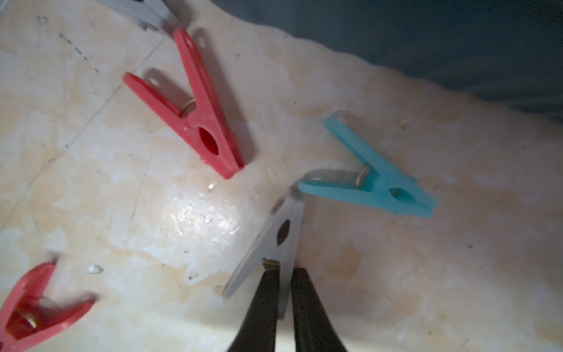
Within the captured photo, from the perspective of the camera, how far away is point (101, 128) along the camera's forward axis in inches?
3.54

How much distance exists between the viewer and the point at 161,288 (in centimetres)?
10.0

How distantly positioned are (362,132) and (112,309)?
0.491ft

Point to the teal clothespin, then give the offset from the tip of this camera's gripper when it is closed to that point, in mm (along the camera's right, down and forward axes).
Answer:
(374, 179), offset (38, -48, -11)

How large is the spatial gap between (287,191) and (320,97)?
0.042 m

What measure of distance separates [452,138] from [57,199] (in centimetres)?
18.6

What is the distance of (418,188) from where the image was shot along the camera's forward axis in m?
0.089

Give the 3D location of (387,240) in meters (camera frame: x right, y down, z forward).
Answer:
(0.050, 0.030, 0.095)

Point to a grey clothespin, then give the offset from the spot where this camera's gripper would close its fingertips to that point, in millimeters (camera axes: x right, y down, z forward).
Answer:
(274, 240), offset (-5, -21, -3)

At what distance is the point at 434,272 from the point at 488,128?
6.7 cm

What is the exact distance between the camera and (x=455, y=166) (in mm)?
90

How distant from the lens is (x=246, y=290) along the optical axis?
99 millimetres

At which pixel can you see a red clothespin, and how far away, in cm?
(198, 115), 7.6 cm

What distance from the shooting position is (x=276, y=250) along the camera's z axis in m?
0.093

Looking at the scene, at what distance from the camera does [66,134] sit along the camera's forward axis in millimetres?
90

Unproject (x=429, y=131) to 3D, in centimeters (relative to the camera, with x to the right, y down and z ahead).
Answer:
(6.5, -1.7, 8.8)

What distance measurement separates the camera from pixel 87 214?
0.095 metres
